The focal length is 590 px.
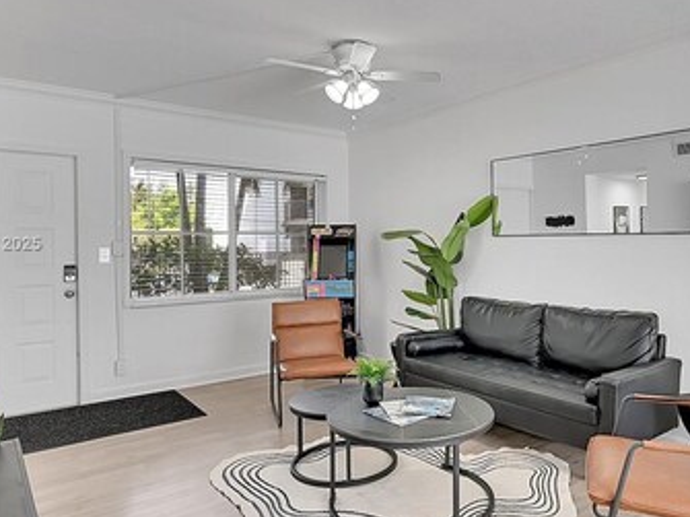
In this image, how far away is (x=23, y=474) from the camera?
2.24m

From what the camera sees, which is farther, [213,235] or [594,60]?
[213,235]

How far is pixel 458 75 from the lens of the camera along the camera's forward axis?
418 cm

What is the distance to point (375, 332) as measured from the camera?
618 centimetres

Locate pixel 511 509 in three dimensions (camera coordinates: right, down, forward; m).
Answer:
(0.81, 1.20, 2.75)

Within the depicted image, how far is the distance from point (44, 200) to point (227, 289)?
1686mm

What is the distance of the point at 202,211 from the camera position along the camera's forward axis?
5743mm

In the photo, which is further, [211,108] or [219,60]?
[211,108]

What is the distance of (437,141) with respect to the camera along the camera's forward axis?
5.25 m

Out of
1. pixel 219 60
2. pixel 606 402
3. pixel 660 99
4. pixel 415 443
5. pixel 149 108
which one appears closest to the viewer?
pixel 415 443

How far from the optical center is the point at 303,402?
3.22m

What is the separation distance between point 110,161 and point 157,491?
9.59 feet

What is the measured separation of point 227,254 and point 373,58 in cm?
274

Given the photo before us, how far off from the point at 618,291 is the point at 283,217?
3.56m

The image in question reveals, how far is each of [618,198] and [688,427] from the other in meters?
1.53

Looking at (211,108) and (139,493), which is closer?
(139,493)

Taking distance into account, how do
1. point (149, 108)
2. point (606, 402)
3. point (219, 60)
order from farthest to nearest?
1. point (149, 108)
2. point (219, 60)
3. point (606, 402)

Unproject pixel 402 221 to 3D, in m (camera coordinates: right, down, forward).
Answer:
(0.59, -0.37, 5.73)

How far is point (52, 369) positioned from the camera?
198 inches

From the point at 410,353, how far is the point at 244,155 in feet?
8.74

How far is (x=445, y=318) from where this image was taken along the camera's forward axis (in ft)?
16.8

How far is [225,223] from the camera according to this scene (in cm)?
588

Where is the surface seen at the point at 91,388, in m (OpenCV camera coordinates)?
(-1.99, 1.04, 5.17)
